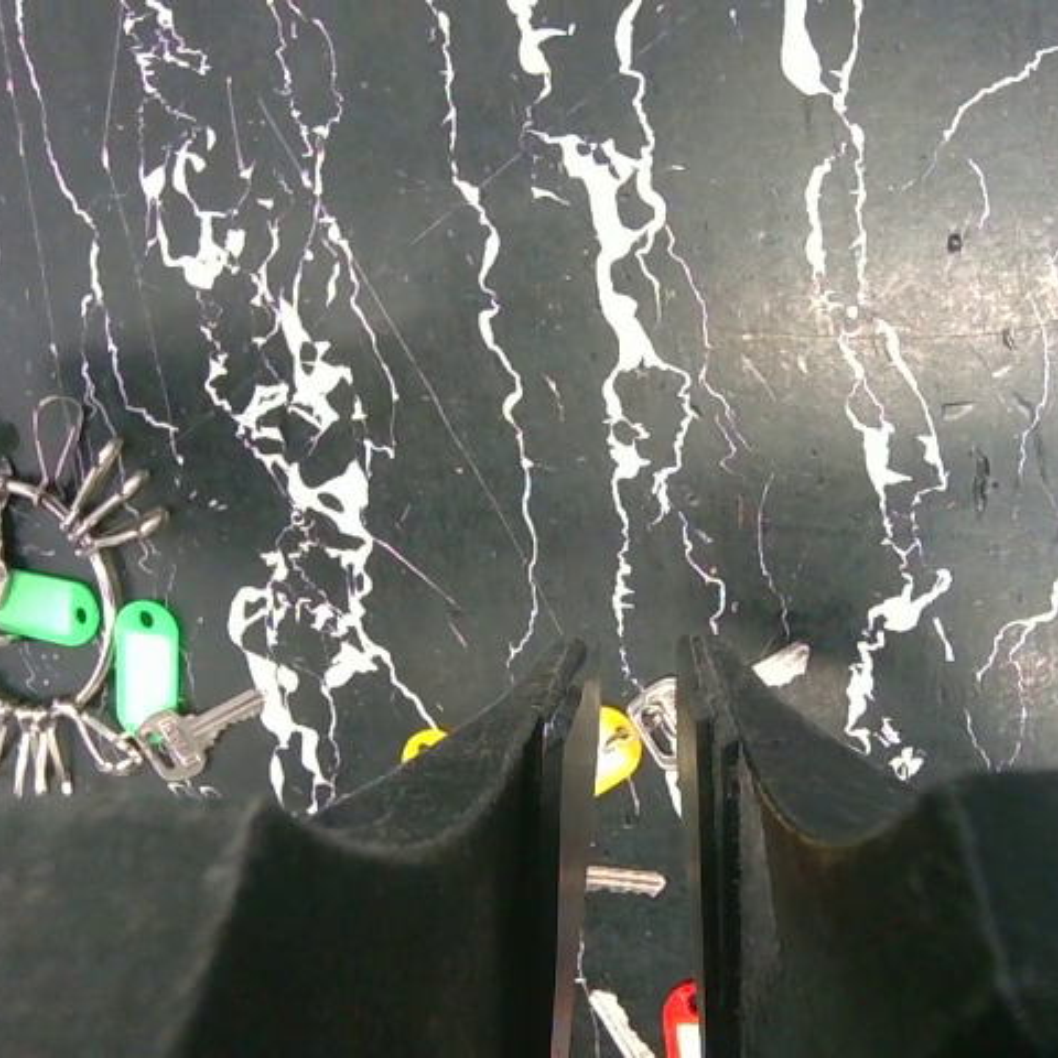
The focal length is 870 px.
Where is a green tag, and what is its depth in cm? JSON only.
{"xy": [45, 607], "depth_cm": 29.0}
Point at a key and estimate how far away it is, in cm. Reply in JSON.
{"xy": [186, 737], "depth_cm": 28.2}
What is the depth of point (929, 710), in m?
0.219
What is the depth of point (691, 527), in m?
0.229
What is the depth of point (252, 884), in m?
0.035
